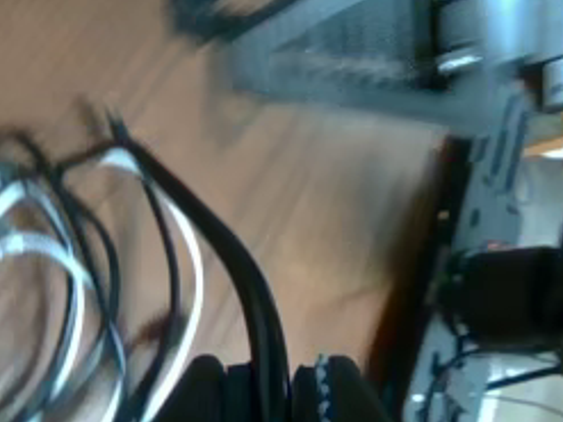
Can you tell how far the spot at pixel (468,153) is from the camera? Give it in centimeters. 53.8 cm
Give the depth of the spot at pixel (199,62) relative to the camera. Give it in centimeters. 40.3 cm
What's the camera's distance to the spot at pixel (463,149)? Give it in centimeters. 54.6 cm
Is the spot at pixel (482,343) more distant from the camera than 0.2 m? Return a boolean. true
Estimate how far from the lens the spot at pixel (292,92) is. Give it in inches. 7.5 in
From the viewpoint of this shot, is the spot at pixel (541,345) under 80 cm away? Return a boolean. true
